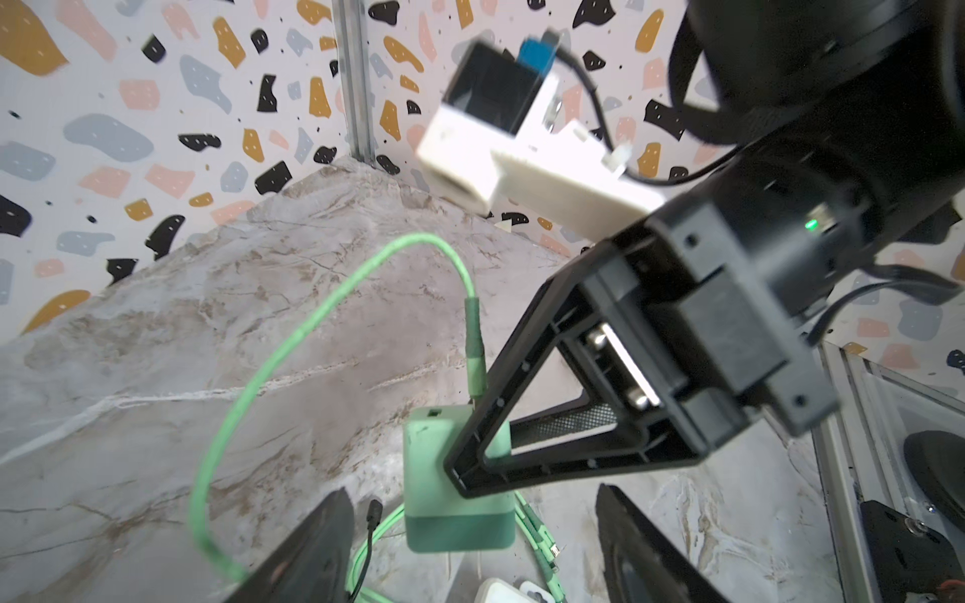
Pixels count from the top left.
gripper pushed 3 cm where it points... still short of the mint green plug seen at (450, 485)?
no

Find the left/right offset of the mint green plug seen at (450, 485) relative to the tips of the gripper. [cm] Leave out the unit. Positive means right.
-1.0

